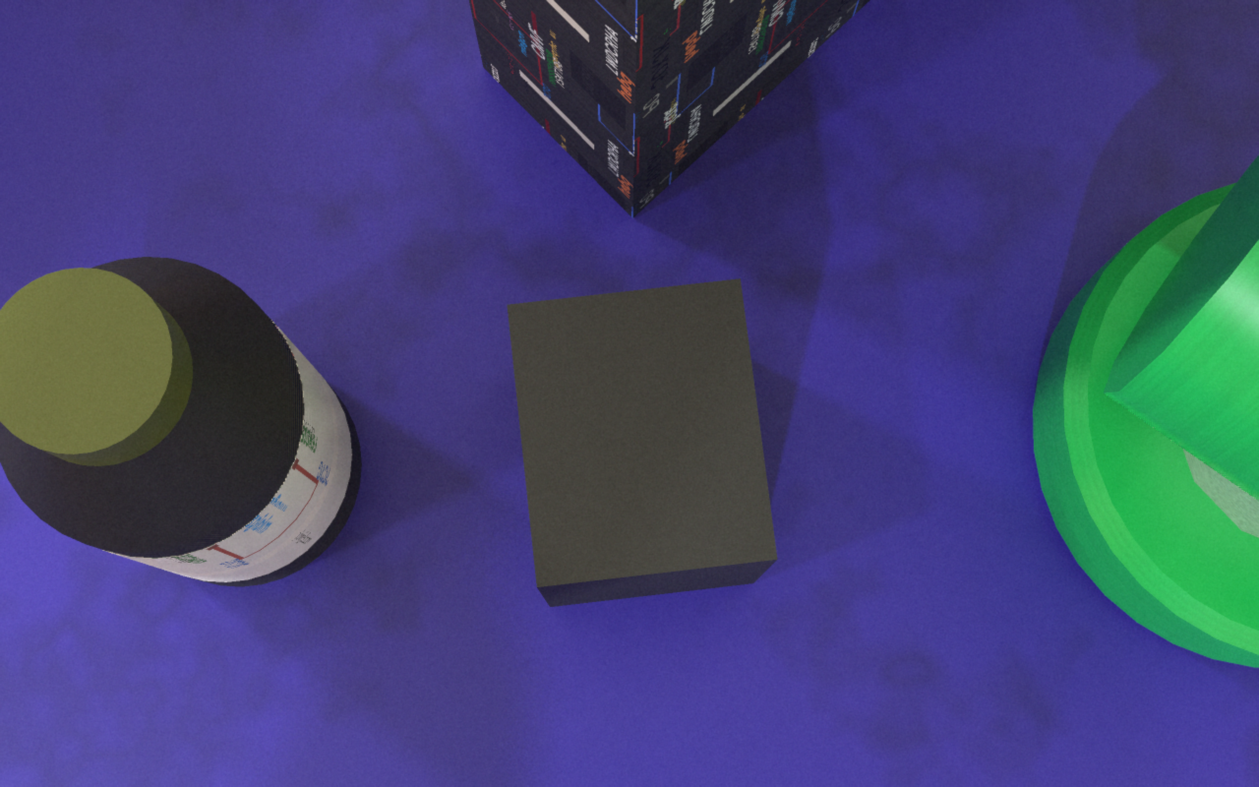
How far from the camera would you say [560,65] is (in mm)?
343

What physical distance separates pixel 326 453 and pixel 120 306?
0.254 ft

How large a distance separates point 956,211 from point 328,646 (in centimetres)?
17.5

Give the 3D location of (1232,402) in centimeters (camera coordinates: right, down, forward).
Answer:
(9.9, 0.2, 27.7)

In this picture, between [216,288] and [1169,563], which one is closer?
[216,288]

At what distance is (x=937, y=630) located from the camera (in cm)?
37.7

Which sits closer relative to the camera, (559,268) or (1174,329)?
(1174,329)

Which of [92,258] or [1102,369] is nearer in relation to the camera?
[1102,369]

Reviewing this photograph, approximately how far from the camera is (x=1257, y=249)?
0.265m

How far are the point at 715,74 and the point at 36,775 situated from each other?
211 millimetres

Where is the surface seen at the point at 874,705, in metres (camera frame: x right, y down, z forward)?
(0.054, 0.069, 0.374)

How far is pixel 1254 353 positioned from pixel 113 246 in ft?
0.830

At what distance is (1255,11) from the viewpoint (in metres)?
0.405

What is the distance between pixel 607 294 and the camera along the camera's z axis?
1.080ft

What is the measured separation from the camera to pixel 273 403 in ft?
0.978

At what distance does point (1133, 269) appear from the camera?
357 millimetres

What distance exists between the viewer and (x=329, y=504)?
0.355 m

